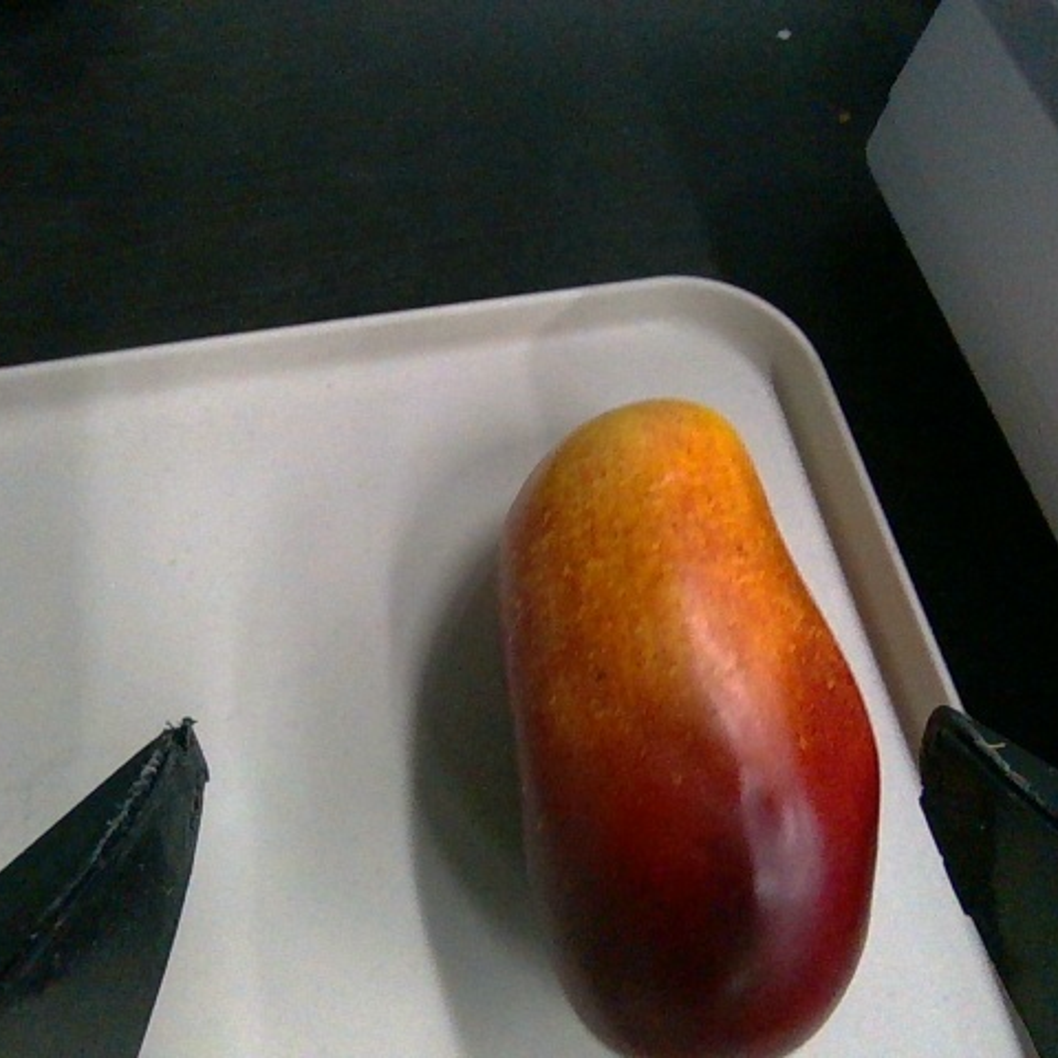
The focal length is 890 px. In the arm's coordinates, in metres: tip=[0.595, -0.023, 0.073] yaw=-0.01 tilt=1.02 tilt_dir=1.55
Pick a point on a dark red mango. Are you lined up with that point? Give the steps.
Dark red mango: pixel (691, 737)
Where the gripper would land if lowered vertically: (542, 812)
Offset right in the image ≈ 0.023 m
Offset up in the image ≈ 0.009 m
Image right, in the arm's axes = (cos(yaw), sin(yaw)) = (cos(-0.01), sin(-0.01)) = (1.000, -0.010)
Image up, in the arm's axes = (-sin(yaw), cos(yaw)) = (0.010, 1.000)
Move = offset right × image right + offset up × image up = 0.023 × (1.000, -0.010) + 0.009 × (0.010, 1.000) = (0.023, 0.009) m
Goal = tip + move = (0.595, -0.023) + (0.023, 0.009) = (0.618, -0.014) m
Distance to move = √(0.023² + 0.009²) = 0.025 m
Lined up (within 0.02 m)? 0.025 ≥ 0.02, so no
